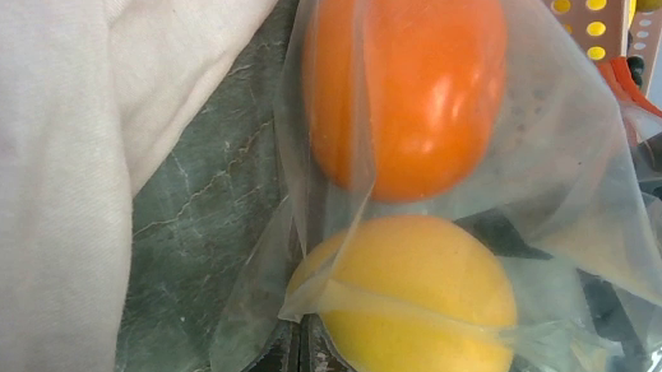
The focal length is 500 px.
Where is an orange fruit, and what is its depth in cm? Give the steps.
Pixel: (411, 23)
Edge pixels: (304, 77), (504, 77)
Size in the image = 504 - 304 = 200 px
True size ≈ 6.6 cm
Distance = focal length · true size / size in the image = 500 · 6.6 / 200 = 16.5 cm
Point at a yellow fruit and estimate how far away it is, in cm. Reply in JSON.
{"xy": [411, 284], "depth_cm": 15.4}
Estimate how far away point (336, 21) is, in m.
0.153
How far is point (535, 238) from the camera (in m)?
0.205
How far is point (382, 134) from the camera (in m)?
0.157
